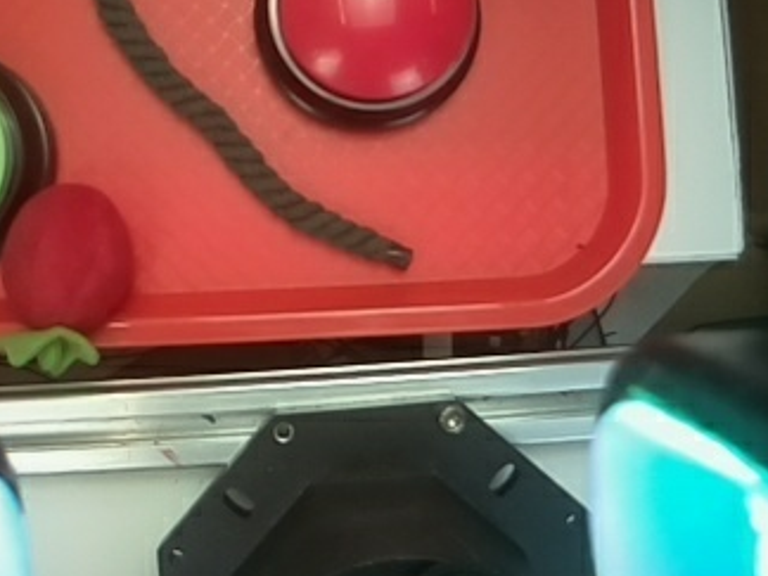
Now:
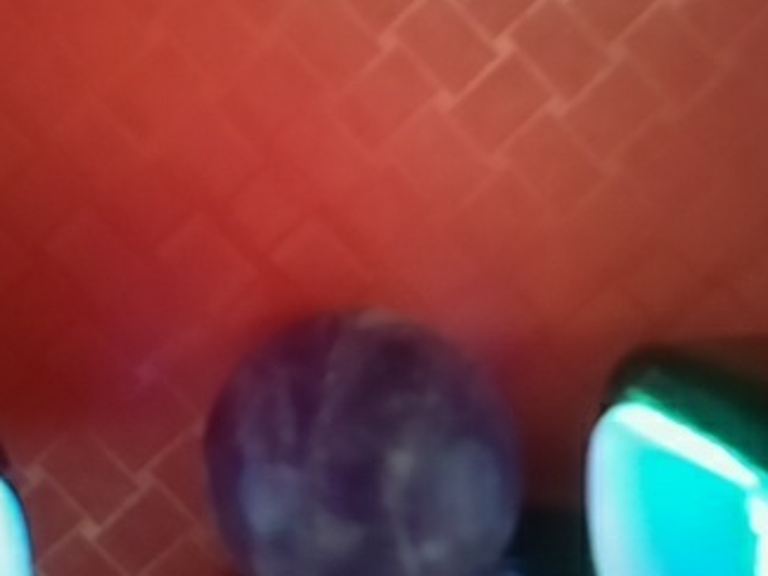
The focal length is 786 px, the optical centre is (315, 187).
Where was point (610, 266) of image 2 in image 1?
out of view
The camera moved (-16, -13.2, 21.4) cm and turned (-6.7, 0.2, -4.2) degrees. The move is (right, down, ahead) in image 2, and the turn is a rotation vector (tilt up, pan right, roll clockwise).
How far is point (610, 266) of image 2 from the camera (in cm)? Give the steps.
In image 1: out of view, so can't triangulate
Depth ≈ 7.8 cm
